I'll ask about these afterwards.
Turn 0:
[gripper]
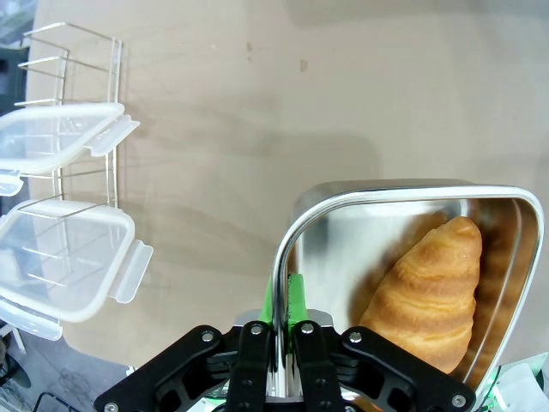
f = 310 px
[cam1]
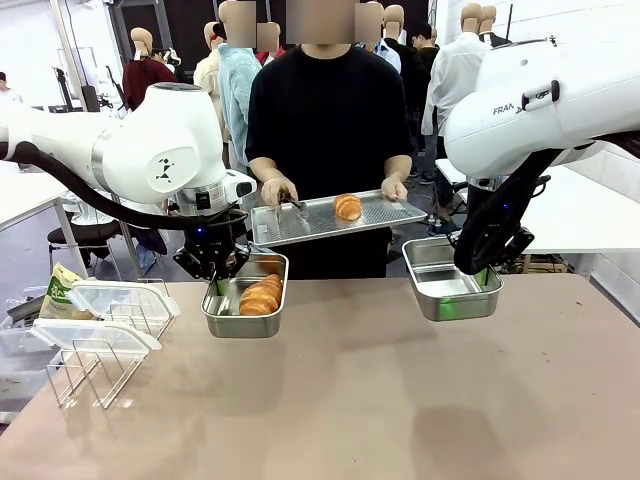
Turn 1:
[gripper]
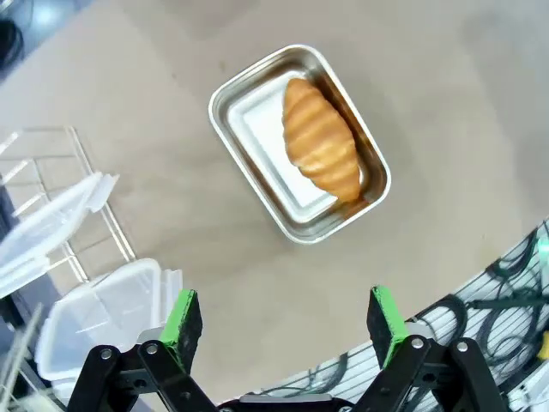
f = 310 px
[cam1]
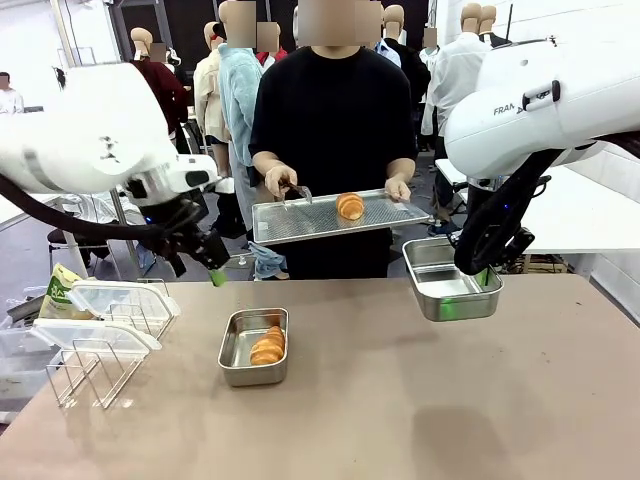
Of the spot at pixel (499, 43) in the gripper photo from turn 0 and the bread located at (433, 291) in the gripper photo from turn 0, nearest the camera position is the bread located at (433, 291) in the gripper photo from turn 0.
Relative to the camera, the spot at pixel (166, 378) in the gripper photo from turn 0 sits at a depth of 8.1 centimetres.
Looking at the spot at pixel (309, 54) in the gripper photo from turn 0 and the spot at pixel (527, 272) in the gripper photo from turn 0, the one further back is the spot at pixel (309, 54) in the gripper photo from turn 0.
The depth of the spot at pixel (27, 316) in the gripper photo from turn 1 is 138.8 centimetres.
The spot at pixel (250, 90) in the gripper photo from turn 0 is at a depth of 30.3 centimetres.
